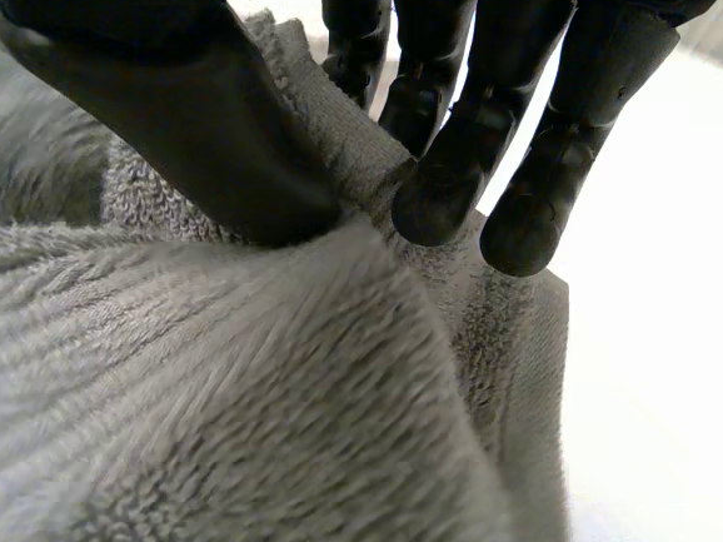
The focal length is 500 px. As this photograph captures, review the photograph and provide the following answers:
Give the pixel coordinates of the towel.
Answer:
(345, 169)

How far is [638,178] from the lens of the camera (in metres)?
0.303

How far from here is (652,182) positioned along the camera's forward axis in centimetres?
30.2

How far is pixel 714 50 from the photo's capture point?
536mm

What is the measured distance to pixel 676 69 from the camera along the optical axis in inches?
20.76

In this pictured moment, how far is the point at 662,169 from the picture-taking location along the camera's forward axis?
0.318 meters
